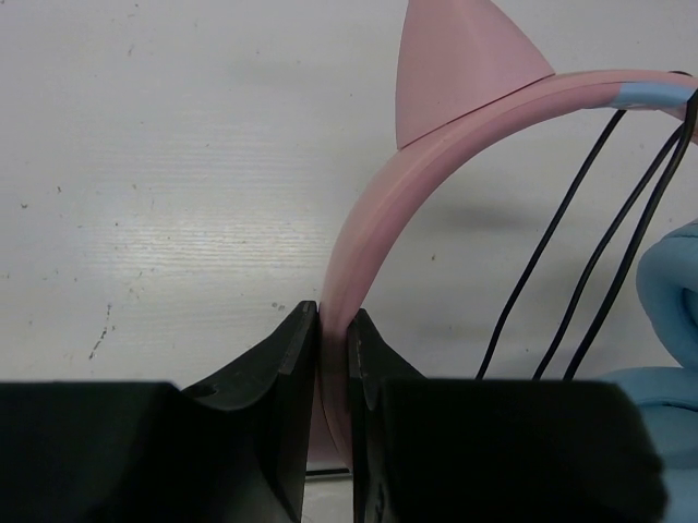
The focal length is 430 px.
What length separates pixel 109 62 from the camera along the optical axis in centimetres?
30.1

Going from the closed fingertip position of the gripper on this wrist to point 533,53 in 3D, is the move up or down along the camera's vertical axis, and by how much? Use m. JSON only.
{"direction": "up", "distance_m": 0.074}

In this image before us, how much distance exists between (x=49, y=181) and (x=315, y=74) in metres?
0.202

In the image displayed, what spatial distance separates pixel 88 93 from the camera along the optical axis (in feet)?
0.981

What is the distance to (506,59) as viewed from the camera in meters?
0.113

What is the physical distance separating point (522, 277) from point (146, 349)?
10.87 inches

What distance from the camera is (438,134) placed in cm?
11.4

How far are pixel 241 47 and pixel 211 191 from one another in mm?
108

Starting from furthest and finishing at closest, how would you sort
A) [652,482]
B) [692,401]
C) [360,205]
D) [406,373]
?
1. [692,401]
2. [360,205]
3. [406,373]
4. [652,482]

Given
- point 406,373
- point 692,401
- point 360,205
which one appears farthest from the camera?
point 692,401

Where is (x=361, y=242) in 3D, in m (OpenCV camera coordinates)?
(0.003, -0.006, 0.115)

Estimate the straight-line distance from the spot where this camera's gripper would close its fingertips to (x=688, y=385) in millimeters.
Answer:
144

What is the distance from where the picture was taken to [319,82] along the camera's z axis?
313mm

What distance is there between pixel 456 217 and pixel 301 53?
166 millimetres

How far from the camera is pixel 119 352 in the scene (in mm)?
296

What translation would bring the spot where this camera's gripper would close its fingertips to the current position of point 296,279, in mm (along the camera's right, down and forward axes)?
(-32, -7, 158)

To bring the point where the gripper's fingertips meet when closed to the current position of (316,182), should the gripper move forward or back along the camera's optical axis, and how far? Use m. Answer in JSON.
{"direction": "forward", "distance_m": 0.161}

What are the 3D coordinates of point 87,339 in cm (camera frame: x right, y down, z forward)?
(-18.1, 5.1, 29.4)

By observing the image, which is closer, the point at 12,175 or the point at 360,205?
the point at 360,205

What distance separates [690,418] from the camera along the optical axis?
15.7 centimetres

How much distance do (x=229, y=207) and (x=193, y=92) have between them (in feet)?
0.286

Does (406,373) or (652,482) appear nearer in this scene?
(652,482)

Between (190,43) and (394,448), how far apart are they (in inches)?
13.54

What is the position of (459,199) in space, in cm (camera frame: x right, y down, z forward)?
(8.2, -4.9, 31.8)

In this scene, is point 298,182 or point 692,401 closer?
point 692,401

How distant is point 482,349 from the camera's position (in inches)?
12.45

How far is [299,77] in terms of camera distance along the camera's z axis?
31.2cm
